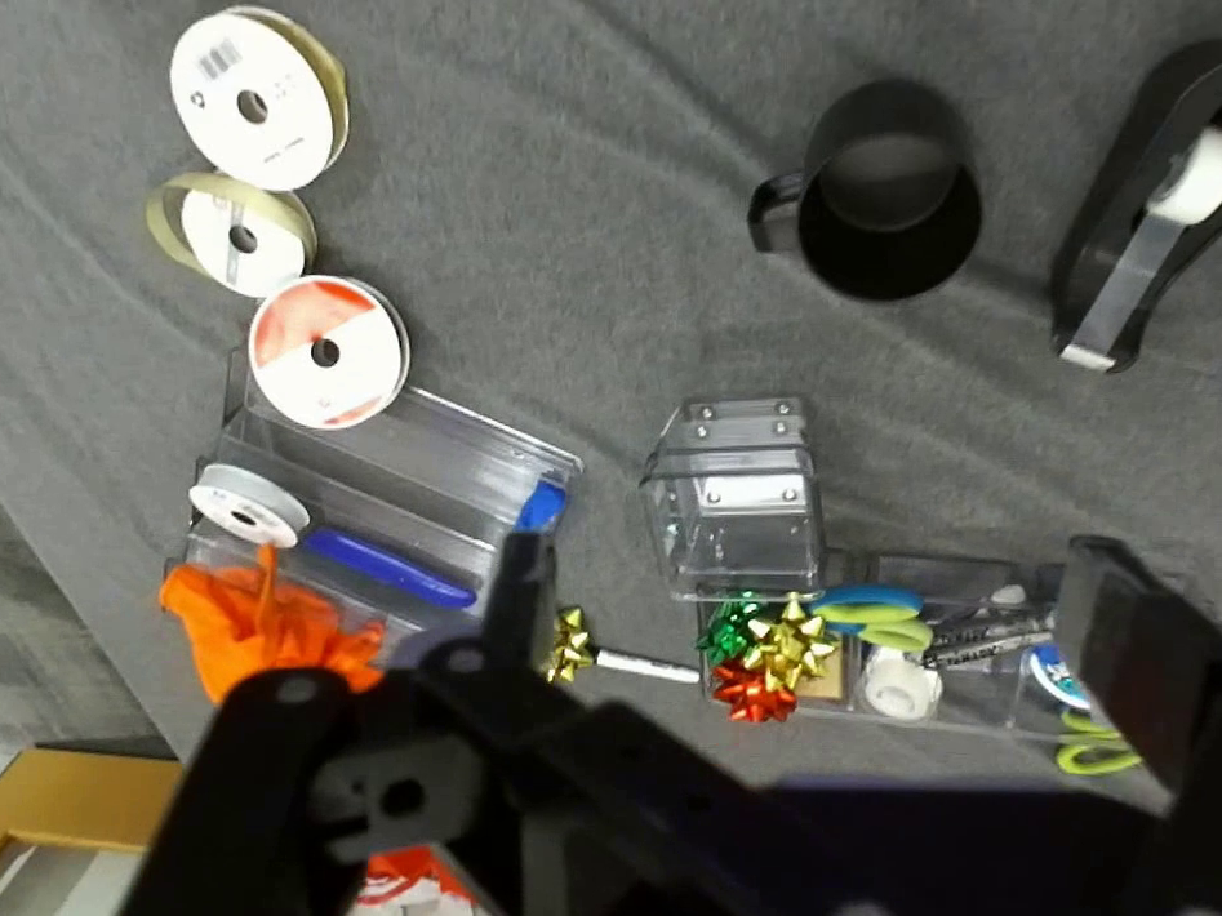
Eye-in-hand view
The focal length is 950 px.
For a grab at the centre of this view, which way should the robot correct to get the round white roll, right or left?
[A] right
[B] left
A
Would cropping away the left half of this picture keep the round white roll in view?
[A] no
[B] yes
B
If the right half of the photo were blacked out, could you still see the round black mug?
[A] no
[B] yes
A
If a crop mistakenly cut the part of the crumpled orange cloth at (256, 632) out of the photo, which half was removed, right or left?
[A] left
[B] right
A
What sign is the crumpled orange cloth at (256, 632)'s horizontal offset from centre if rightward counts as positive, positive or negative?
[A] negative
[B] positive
A
